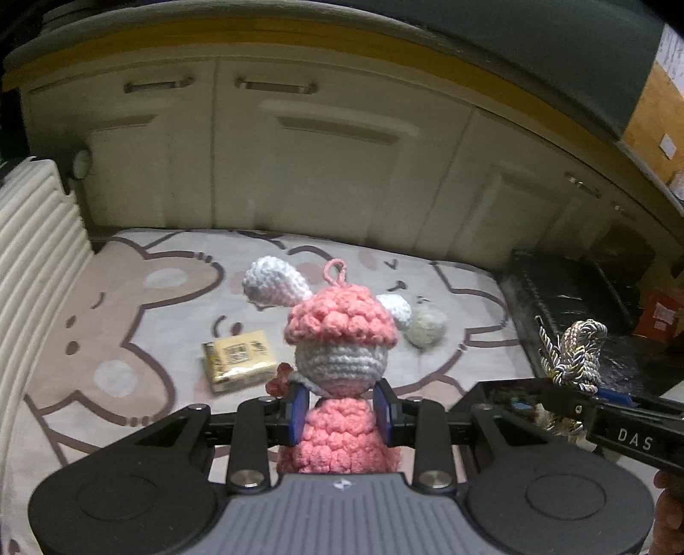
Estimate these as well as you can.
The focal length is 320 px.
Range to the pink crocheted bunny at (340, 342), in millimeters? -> approx. 120 mm
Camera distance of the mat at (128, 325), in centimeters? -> approx. 33.7 cm
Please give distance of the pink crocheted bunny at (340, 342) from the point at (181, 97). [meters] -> approx. 0.403 m
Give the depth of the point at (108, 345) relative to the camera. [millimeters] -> approx. 311 mm
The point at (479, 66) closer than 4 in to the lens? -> no
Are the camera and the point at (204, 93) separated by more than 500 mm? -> no
